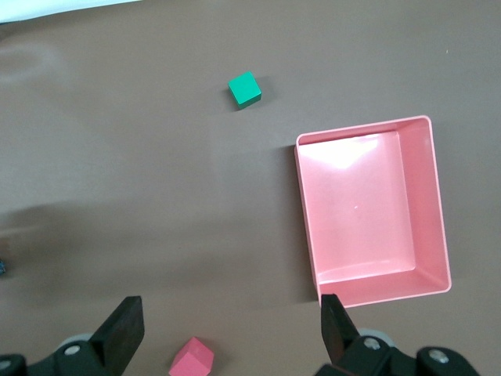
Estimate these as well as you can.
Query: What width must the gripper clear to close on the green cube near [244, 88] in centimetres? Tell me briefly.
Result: I'd say 5.0 cm.
